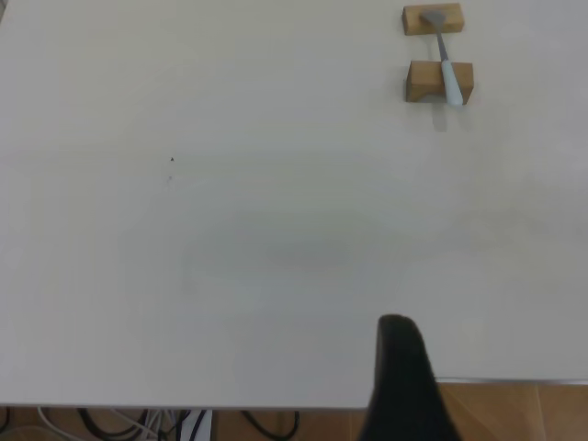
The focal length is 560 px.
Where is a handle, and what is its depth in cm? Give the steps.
Location: (452, 87)
Opposite edges: (448, 60), (455, 105)
Size in pixels = sqrt((455 - 448)^2 + (105 - 60)^2) = 46 px
True size: about 4.7 cm
Distance = focal length * true size / size in pixels = 560 * 4.7 / 46 = 57.2 cm
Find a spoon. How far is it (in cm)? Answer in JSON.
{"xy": [435, 17], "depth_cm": 61.0}
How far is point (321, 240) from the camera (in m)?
0.511
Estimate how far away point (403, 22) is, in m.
0.627
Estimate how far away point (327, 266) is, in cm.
49.9
